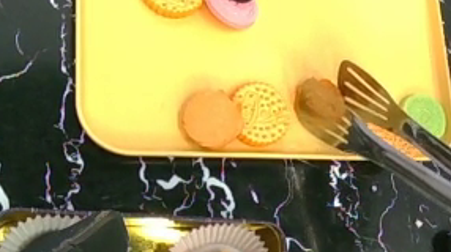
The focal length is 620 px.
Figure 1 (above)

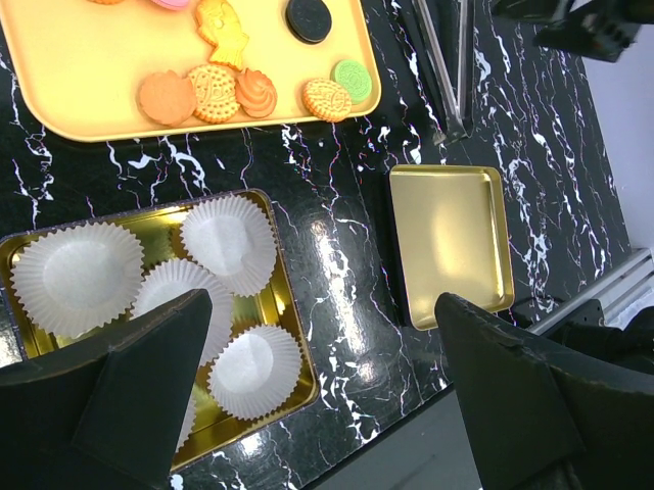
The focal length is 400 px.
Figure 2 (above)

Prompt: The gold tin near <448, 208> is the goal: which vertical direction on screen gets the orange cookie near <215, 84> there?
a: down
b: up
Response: a

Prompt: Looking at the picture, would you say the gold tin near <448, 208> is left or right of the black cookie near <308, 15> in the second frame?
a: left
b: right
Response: b

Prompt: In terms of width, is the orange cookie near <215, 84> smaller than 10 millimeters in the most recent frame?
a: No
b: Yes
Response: a

